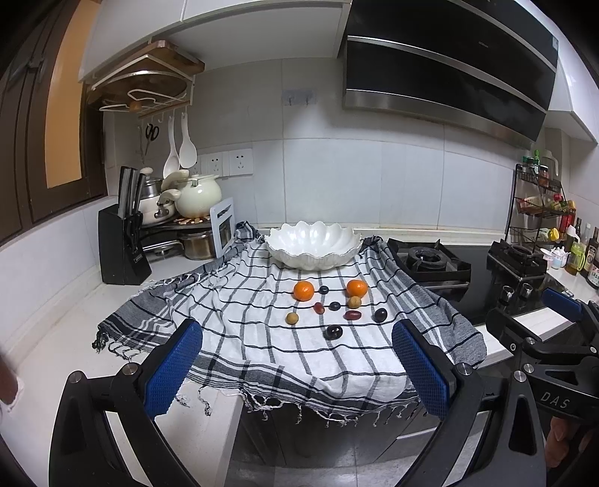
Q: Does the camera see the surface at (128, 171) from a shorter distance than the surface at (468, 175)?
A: Yes.
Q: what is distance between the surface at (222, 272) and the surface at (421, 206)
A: 72.9 cm.
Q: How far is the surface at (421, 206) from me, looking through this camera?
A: 76.2 cm.
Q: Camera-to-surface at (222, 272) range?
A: 61.1 cm.
